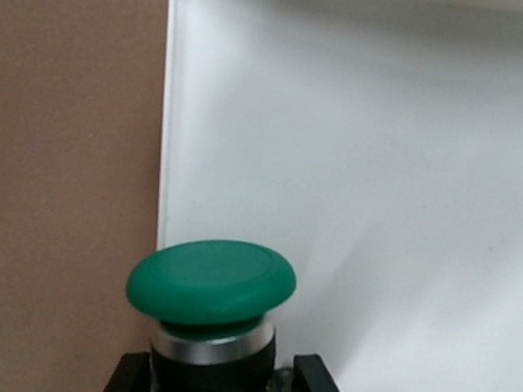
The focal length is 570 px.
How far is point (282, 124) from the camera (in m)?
0.186
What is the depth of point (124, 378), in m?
0.142
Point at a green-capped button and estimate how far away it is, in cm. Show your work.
Position in the image: (206, 282)
Opposite edges: (127, 282), (295, 282)
Span in pixels = 295 - 127 = 168 px
Physical span ≈ 4.3 cm
Distance = focal length * physical span / span in pixels = 570 * 4.3 / 168 = 14.6 cm
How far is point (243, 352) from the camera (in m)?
0.139
